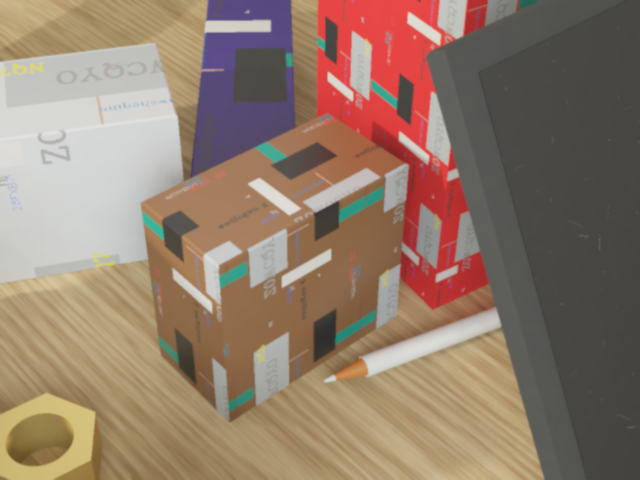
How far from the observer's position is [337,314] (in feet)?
1.383

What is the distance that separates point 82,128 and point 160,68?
0.179 ft

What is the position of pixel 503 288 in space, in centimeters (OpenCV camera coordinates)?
(5.1, 1.3, 28.4)

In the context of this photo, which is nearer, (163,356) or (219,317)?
(219,317)

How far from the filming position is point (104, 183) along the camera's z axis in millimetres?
448

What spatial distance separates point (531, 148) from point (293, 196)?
12.3 cm

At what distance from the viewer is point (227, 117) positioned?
1.653 feet

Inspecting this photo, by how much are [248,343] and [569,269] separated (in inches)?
5.53

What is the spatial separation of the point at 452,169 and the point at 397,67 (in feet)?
0.154

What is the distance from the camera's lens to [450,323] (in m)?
0.442

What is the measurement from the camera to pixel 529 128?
0.280 metres

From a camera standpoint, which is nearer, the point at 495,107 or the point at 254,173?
the point at 495,107

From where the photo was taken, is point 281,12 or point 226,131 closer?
point 226,131

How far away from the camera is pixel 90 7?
26.34 inches

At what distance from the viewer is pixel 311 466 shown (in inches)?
15.50

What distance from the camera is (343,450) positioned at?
0.400 metres

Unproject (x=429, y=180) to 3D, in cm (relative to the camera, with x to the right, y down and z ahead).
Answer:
(4.5, -2.4, 42.2)
